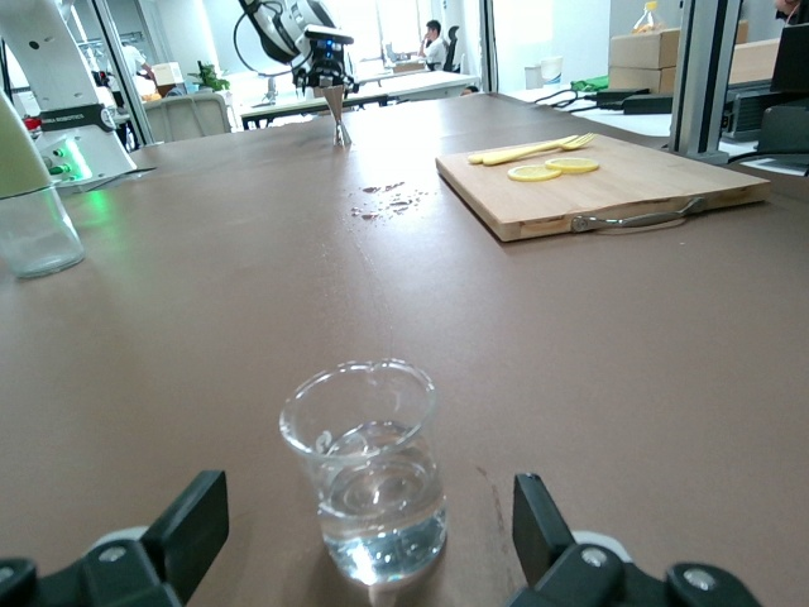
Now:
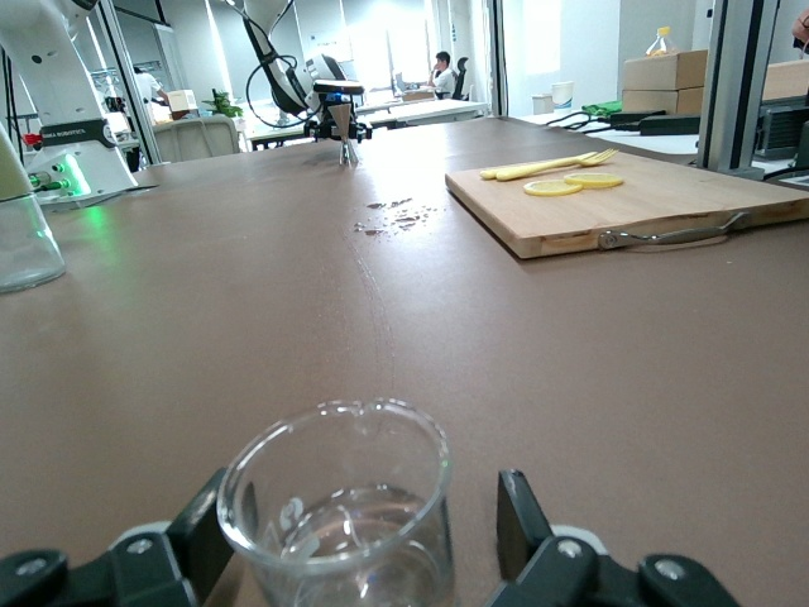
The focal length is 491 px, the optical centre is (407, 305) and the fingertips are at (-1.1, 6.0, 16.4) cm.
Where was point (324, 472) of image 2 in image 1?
[346, 413]
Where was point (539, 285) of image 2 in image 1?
[518, 265]
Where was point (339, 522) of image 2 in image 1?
[358, 451]
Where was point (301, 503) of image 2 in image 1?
[330, 435]
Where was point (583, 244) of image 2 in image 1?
[557, 228]
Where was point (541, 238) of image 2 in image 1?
[520, 223]
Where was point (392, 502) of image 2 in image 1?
[396, 436]
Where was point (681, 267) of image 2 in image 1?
[642, 248]
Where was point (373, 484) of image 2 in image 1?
[381, 421]
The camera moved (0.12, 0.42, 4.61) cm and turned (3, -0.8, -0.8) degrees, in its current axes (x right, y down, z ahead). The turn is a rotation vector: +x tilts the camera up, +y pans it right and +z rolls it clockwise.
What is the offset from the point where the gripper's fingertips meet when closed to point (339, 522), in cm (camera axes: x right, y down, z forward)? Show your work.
Match in image 1: (358, 451)
Lens distortion: small
Corrected for the turn = (358, 451) rotated by (-3, 0.8, 0.8) degrees = (362, 479)
Parallax in y = 479 − 522 = -43 px
Pixels from centre = 479 − 305 = 174 px
Depth = (focal length × move down − pixels from centre × move ahead) / parallax = (491 × 0.42 − 174 × 4.61) / (-43) = (206.22 − 802.14) / (-43) = -595.92 / (-43) = 13.9 cm
Right of the camera = (x − centre x) × depth / focal length = (339 − 407) × 13.9 / 491 = -1.9 cm
Down from the camera = (y − centre y) × depth / focal length = (522 − 305) × 13.9 / 491 = 6.1 cm
Offset = (right, down, depth) − fingertips = (-1.9, 6.1, 13.9) − (-1.1, 6.0, 16.4) = (-0.8, 0.1, -2.5) cm
If I closed now, would that point be between the fingertips? yes
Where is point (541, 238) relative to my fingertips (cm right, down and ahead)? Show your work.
Match in image 1: (520, 223)
Lens distortion: small
Corrected for the turn = (520, 223) rotated by (-3, 0.8, 0.8) degrees = (527, 251)
Parallax in x = 527 − 541 = -14 px
Pixels from centre = 527 − 407 = 120 px
Depth = (focal length × move right − pixels from centre × move ahead) / parallax = (491 × 0.12 − 120 × 4.61) / (-14) = (58.92 − 553.2) / (-14) = -494.28 / (-14) = 35.3 cm
Right of the camera = (x − centre x) × depth / focal length = (541 − 407) × 35.3 / 491 = 9.6 cm
Down from the camera = (y − centre y) × depth / focal length = (238 − 305) × 35.3 / 491 = -4.8 cm
Offset = (right, down, depth) − fingertips = (9.6, -4.8, 35.3) − (-1.1, 6.0, 16.4) = (10.7, -10.8, 18.9) cm
If I closed now, would that point be between the fingertips? no
